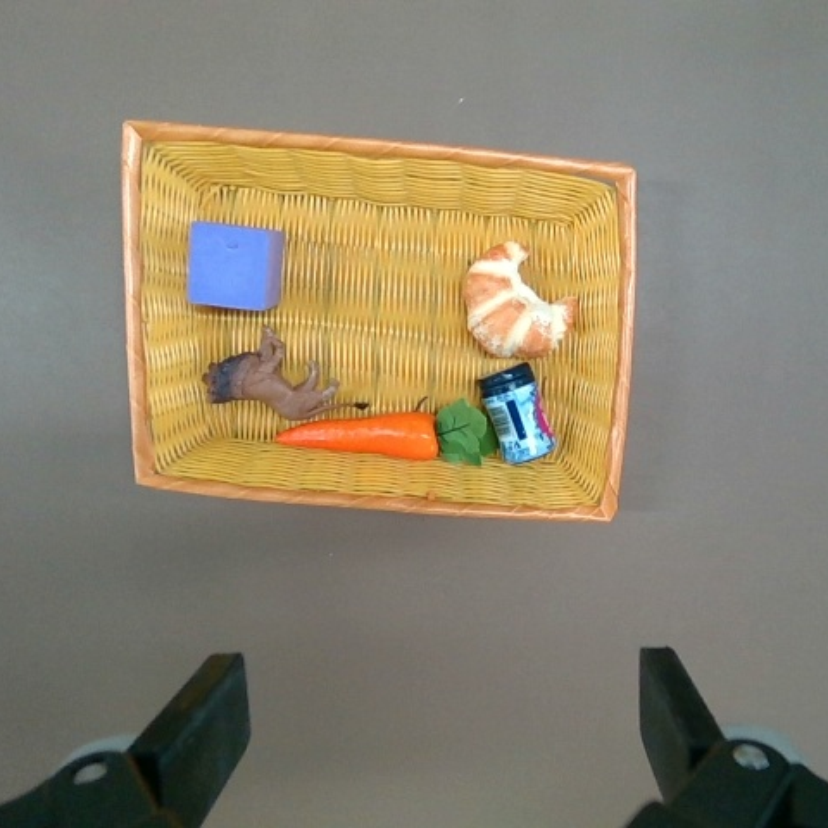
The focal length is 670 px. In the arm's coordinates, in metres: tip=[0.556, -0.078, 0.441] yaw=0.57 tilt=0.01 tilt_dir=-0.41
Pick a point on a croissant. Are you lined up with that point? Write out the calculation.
Croissant: at (511, 319)
Going straight down, the gripper lands at: (471, 431)
Error right in the image: about 0.034 m
Error up in the image: about 0.091 m
Image right, in the arm's axes = (cos(yaw), sin(yaw)) = (cos(0.57), sin(0.57)) = (0.842, 0.540)
Image up, in the arm's axes = (-sin(yaw), cos(yaw)) = (-0.540, 0.842)
Move = error right * image right + error up * image up = 0.034 * (0.842, 0.540) + 0.091 * (-0.540, 0.842) = (-0.021, 0.095) m
Target = tip + move = (0.556, -0.078) + (-0.021, 0.095) = (0.535, 0.017) m
Length of the move = sqrt((-0.021)^2 + 0.095^2) = 0.097 m
Lined up (within 0.02 m)? 0.097 >= 0.02, so no
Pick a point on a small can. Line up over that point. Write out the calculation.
Small can: at (511, 395)
Going straight down, the gripper lands at: (471, 431)
Error right in the image: about 0.033 m
Error up in the image: about 0.030 m
Image right, in the arm's axes = (cos(yaw), sin(yaw)) = (cos(0.57), sin(0.57)) = (0.842, 0.540)
Image up, in the arm's axes = (-sin(yaw), cos(yaw)) = (-0.540, 0.842)
Move = error right * image right + error up * image up = 0.033 * (0.842, 0.540) + 0.030 * (-0.540, 0.842) = (0.012, 0.043) m
Target = tip + move = (0.556, -0.078) + (0.012, 0.043) = (0.568, -0.035) m
Length of the move = sqrt(0.012^2 + 0.043^2) = 0.045 m
Lined up before the move (within 0.02 m)? 0.045 >= 0.02, so no
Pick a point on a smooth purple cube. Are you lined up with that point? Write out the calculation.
Smooth purple cube: at (235, 263)
Going straight down, the gripper lands at: (471, 431)
Error right in the image: about -0.180 m
Error up in the image: about 0.137 m
Image right, in the arm's axes = (cos(yaw), sin(yaw)) = (cos(0.57), sin(0.57)) = (0.842, 0.540)
Image up, in the arm's axes = (-sin(yaw), cos(yaw)) = (-0.540, 0.842)
Move = error right * image right + error up * image up = -0.180 * (0.842, 0.540) + 0.137 * (-0.540, 0.842) = (-0.226, 0.018) m
Target = tip + move = (0.556, -0.078) + (-0.226, 0.018) = (0.330, -0.060) m
Length of the move = sqrt((-0.226)^2 + 0.018^2) = 0.227 m
Lined up (within 0.02 m)? 0.227 >= 0.02, so no
